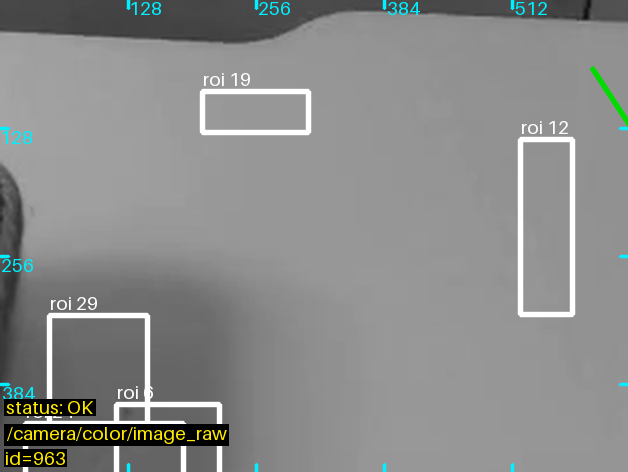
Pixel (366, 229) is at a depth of 61.8 cm.
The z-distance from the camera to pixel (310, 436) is 53.9 cm.
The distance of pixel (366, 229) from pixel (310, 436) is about 11.5 cm.
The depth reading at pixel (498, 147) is 65.4 cm.
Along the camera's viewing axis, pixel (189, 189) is 63.6 cm out.
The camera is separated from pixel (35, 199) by 63.2 cm.
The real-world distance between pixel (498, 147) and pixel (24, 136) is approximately 21.8 cm.
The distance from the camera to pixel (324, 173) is 64.3 cm.
